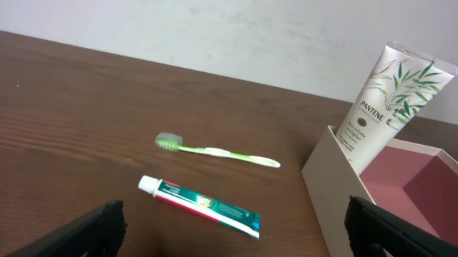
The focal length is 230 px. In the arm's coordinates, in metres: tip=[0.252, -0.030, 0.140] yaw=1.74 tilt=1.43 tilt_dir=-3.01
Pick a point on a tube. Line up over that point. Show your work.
Tube: pixel (409, 76)
Spot straight below the gripper: below the image
Gap right in the image ≈ 0.166 m
Gap up in the image ≈ 0.153 m
Image right, in the arm's axes = (cos(yaw), sin(yaw)) = (cos(1.74), sin(1.74)) = (-0.168, 0.986)
Image up, in the arm's axes = (-sin(yaw), cos(yaw)) = (-0.986, -0.168)
Move = gap right · image right + gap up · image up = 0.166 · (-0.168, 0.986) + 0.153 · (-0.986, -0.168) = (-0.179, 0.138) m
Target = tip + move = (0.252, -0.030) + (-0.179, 0.138) = (0.073, 0.108) m
Length of the move = √((-0.179)² + 0.138²) = 0.226 m
Lined up already (within 0.02 m)? 0.226 ≥ 0.02, so no
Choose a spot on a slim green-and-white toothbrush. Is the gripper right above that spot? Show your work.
Slim green-and-white toothbrush: pixel (169, 141)
Spot straight below the gripper: below the image
Gap right in the image ≈ -0.053 m
Gap up in the image ≈ 0.205 m
Image right, in the arm's axes = (cos(yaw), sin(yaw)) = (cos(1.74), sin(1.74)) = (-0.168, 0.986)
Image up, in the arm's axes = (-sin(yaw), cos(yaw)) = (-0.986, -0.168)
Move = gap right · image right + gap up · image up = -0.053 · (-0.168, 0.986) + 0.205 · (-0.986, -0.168) = (-0.193, -0.087) m
Target = tip + move = (0.252, -0.030) + (-0.193, -0.087) = (0.059, -0.117) m
Length of the move = √((-0.193)² + (-0.087)²) = 0.212 m
Lined up (within 0.02 m)? 0.212 ≥ 0.02, so no
